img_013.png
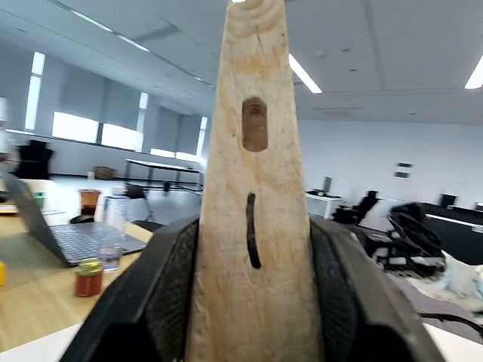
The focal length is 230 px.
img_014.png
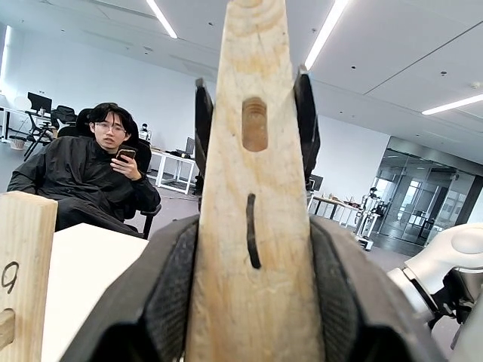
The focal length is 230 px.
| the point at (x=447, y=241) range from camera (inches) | 11.7 |
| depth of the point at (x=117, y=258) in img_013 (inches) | 23.1 |
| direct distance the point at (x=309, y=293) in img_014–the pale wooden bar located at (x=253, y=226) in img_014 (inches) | 1.1 |
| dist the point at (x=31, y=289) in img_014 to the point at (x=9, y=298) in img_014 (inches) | 0.8 |
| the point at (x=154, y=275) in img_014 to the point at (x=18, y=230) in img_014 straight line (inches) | 8.3 |
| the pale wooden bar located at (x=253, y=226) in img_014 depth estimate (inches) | 3.2 |
